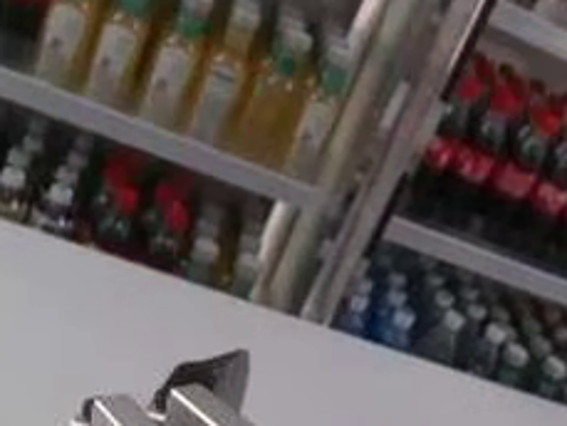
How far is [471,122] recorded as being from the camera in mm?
1220

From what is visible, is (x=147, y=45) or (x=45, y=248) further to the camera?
(x=147, y=45)

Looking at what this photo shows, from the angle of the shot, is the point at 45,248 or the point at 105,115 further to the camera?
the point at 105,115

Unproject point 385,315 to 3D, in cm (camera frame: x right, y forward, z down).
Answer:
(16.7, 132.0, 16.4)

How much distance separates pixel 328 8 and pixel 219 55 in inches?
14.22

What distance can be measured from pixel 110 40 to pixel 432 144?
18.79 inches

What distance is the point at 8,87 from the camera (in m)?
1.12

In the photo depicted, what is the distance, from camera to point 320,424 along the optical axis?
22.15 inches

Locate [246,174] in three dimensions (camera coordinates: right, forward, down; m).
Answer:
(-0.050, 1.176, -0.056)

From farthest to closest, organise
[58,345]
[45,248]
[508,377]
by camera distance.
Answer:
[508,377] > [45,248] > [58,345]

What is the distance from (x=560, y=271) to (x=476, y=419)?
0.74m

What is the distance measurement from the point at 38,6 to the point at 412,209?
23.88 inches

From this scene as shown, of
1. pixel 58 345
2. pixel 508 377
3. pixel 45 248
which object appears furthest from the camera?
pixel 508 377

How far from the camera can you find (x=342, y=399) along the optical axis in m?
0.60

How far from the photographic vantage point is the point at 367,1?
144.5 centimetres

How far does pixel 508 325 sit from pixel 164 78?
74.7 centimetres

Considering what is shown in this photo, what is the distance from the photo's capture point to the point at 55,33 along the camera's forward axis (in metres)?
1.11

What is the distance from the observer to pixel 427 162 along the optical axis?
47.76 inches

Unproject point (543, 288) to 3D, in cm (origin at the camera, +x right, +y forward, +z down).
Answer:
(42.3, 129.6, 12.2)

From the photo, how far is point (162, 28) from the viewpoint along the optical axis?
3.756ft

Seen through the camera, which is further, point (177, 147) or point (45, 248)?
point (177, 147)

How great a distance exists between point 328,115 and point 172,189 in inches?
11.12

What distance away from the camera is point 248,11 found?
1141mm
